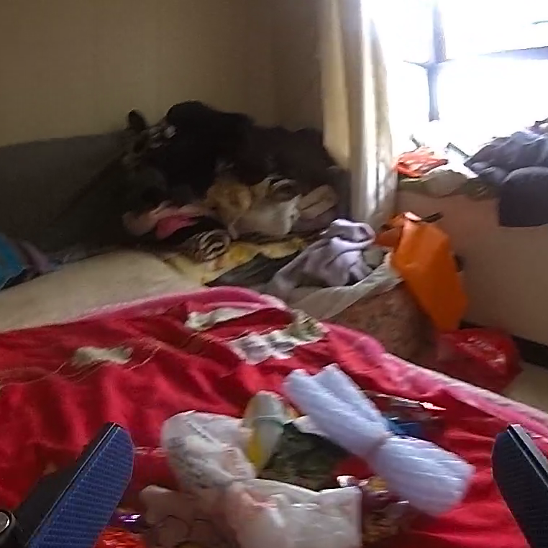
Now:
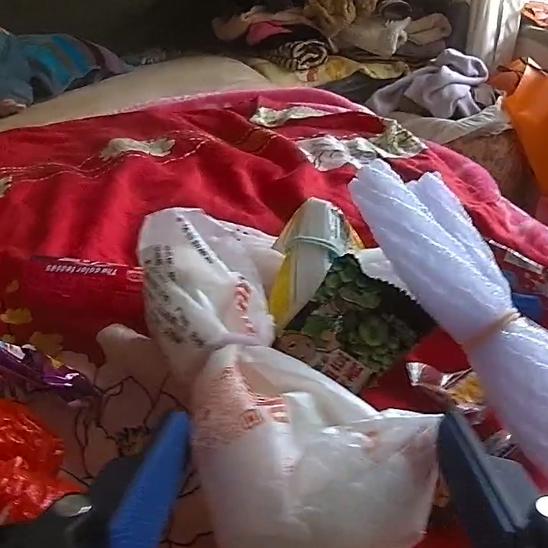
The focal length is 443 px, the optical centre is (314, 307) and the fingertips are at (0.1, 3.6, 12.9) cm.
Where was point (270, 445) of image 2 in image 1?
[271, 518]
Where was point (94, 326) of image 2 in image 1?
[135, 489]
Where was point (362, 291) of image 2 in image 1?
[301, 441]
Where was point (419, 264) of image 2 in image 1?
[329, 422]
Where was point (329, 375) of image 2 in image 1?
[291, 484]
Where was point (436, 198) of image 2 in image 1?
[334, 381]
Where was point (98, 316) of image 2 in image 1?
[135, 482]
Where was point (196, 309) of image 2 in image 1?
[211, 468]
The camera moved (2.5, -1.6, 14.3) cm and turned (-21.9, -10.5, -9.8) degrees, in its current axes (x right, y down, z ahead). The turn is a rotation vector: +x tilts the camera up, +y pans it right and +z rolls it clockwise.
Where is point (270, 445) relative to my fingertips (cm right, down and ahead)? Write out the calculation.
Match in image 1: (271, 518)
Lens distortion: too large to triangulate
Estimated depth ≈ 11.1 cm
Right of the camera = (x - centre x) × depth / focal length = (270 - 314) × 11.1 / 443 = -1.1 cm
Down from the camera = (y - centre y) × depth / focal length = (445 - 307) × 11.1 / 443 = 3.5 cm
Offset = (right, down, depth) - fingertips = (-1.1, 3.5, 11.1) - (0.1, 3.6, 12.9) = (-1.2, -0.1, -1.8) cm
If I closed now, would that point be between the fingertips? yes
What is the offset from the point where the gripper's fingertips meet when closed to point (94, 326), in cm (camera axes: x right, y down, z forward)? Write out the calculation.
Match in image 1: (135, 489)
Lens distortion: too large to triangulate
Estimated depth ≈ 21.3 cm
Right of the camera ≈ -11.6 cm
Down from the camera ≈ 1.0 cm
Offset = (right, down, depth) - fingertips = (-11.6, 1.0, 21.3) - (0.1, 3.6, 12.9) = (-11.7, -2.6, 8.4) cm
If I closed now, would that point be between the fingertips? no
